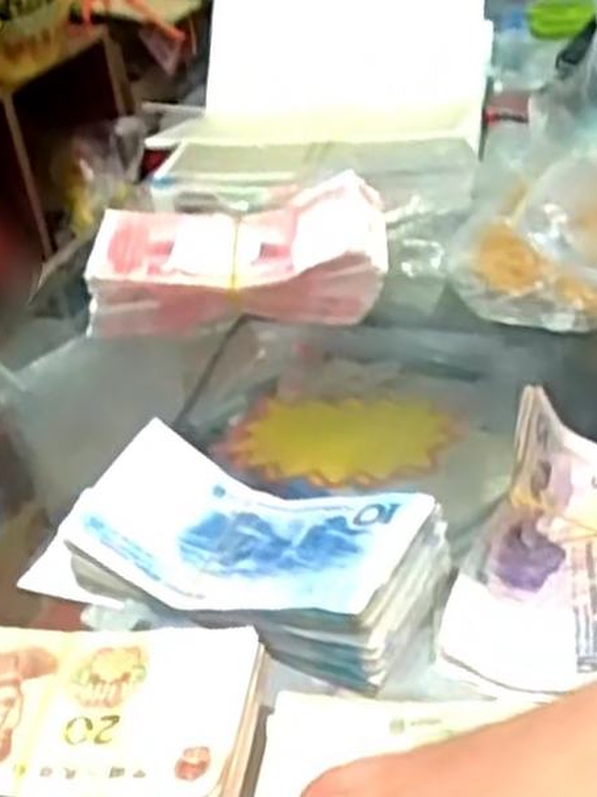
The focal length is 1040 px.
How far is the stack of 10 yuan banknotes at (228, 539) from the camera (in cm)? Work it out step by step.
Opposite edges: (89, 487), (432, 607)
Actual span ≈ 14.5 cm
Apparent span = √((432 − 89)² + (607 − 487)²) = 363 px
Depth = focal length × actual span ÷ apparent span = 1040 × 14.5 ÷ 363 = 41.5 cm
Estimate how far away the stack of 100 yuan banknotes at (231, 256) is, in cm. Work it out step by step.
Opposite edges: (86, 267), (389, 252)
Actual span ≈ 17.6 cm
Apparent span = √((389 − 86)² + (267 − 252)²) = 303 px
Depth = focal length × actual span ÷ apparent span = 1040 × 17.6 ÷ 303 = 60.4 cm
